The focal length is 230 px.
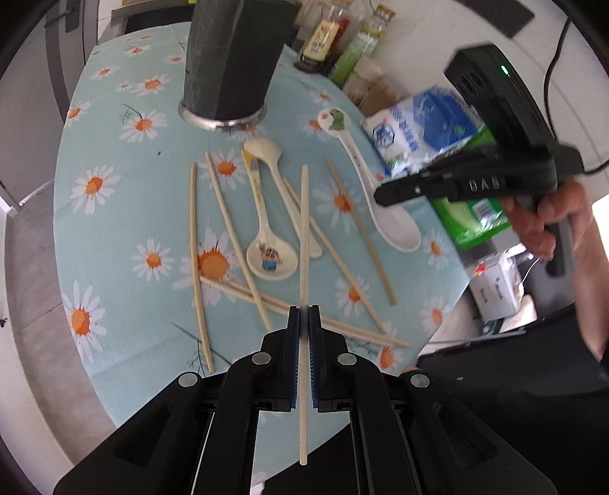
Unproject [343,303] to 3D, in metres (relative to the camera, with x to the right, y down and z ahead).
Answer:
(0.036, 0.046, 0.219)

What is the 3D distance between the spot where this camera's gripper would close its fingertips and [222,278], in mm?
89

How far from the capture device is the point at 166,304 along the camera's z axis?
0.160 meters

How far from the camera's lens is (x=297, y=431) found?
159 millimetres

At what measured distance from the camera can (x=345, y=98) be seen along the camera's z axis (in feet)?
1.168

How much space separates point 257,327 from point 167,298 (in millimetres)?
77

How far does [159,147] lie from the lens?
201mm

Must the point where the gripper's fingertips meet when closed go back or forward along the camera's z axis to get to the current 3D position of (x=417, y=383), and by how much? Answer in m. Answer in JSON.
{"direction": "back", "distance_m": 0.068}

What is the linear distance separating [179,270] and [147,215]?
62mm

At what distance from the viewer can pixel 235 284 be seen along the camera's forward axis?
7.34 inches

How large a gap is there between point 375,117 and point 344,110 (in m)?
0.063

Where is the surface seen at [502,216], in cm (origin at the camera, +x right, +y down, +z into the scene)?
(29.7, -5.8, 26.1)

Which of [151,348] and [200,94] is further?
[200,94]

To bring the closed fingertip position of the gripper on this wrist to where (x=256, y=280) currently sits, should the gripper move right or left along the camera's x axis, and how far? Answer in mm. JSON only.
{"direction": "left", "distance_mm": 42}

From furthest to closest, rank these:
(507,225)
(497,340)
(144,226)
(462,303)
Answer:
(462,303), (497,340), (507,225), (144,226)

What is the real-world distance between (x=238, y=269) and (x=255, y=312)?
39 mm

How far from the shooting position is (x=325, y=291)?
0.216 meters

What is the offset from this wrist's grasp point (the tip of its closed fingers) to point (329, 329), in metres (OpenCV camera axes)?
(0.021, 0.031, 0.071)

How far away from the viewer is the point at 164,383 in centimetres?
13.7

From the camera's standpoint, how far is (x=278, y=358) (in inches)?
3.11

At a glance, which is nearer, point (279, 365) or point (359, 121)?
point (279, 365)

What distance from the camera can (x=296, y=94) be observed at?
0.317 metres

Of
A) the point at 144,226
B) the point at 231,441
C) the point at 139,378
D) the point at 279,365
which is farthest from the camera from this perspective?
the point at 144,226

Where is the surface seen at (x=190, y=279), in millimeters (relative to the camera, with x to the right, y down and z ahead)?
(-94, 20, 174)

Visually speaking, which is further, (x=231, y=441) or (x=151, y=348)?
(x=151, y=348)

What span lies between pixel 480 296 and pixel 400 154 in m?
1.775

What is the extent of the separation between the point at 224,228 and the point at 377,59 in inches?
17.16
